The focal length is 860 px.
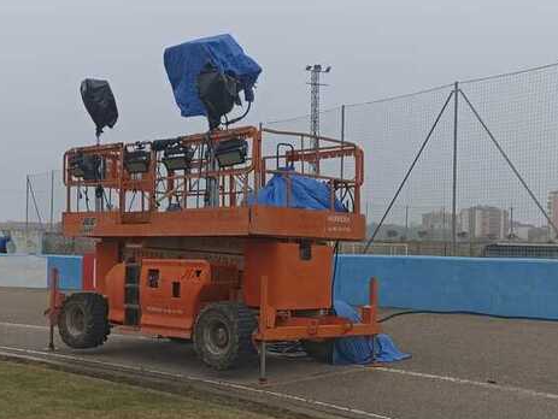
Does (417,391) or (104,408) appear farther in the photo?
(417,391)

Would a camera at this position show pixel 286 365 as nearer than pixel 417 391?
No

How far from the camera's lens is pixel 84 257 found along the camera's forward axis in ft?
45.9

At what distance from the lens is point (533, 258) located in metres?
16.9

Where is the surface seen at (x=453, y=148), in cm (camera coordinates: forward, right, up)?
(1864, 368, 128)

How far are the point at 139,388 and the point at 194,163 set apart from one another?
11.1ft

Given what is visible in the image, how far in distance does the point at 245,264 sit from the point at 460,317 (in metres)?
7.40

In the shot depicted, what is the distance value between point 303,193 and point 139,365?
320 cm

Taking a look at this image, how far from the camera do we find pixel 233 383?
33.1 ft

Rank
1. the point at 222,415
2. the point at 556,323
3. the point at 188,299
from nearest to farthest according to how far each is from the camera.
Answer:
the point at 222,415 < the point at 188,299 < the point at 556,323

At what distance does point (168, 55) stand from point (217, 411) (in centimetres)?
575

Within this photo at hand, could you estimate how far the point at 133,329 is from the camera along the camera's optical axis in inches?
477

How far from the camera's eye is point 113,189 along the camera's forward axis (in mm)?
12520

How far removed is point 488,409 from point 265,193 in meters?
3.86

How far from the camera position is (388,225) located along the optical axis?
769 inches

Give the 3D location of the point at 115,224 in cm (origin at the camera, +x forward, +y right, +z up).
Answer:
(1237, -237, -22)

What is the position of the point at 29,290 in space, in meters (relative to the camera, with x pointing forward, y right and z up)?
(26.79, -7.90, -2.58)

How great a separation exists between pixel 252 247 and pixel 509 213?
26.5 ft

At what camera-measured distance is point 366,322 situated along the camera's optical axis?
11.5 meters

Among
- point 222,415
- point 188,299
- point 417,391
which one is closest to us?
point 222,415

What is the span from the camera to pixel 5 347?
12784 millimetres

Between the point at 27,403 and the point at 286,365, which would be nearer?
the point at 27,403

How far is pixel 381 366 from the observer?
11.2 meters
